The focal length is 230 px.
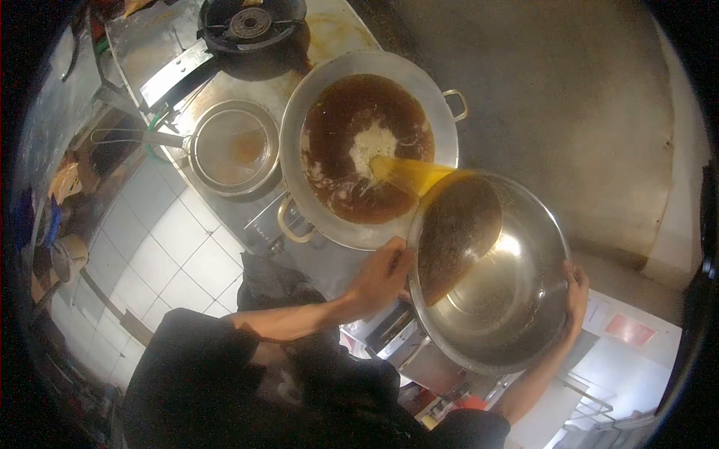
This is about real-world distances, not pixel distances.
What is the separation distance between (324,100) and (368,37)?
1.438ft

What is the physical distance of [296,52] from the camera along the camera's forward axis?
1.805 feet

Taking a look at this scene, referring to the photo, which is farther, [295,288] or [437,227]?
[295,288]

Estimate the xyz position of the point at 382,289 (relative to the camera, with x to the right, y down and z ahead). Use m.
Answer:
(0.021, 0.085, 0.271)

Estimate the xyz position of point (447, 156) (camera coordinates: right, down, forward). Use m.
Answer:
(0.239, -0.180, 0.623)

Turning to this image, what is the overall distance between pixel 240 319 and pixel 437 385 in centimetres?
200.1

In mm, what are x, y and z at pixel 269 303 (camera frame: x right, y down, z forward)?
(-202, 178, 434)

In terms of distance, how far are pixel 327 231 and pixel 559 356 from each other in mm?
540

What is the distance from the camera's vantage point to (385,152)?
1.821 feet

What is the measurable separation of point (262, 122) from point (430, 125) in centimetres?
47.1

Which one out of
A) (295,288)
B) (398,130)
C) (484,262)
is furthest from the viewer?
(398,130)

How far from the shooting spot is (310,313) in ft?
0.871

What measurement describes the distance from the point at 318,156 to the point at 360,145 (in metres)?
0.106

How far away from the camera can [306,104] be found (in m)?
0.433

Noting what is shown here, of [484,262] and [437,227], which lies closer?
[437,227]

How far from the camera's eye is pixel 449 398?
1517 millimetres

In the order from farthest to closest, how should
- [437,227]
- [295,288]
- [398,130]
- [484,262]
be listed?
[398,130] > [295,288] > [484,262] > [437,227]

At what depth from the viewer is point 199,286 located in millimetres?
1054

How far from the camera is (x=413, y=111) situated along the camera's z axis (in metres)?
0.567

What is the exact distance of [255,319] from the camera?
10.35 inches

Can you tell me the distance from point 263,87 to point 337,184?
399mm

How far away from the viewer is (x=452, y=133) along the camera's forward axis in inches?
23.52
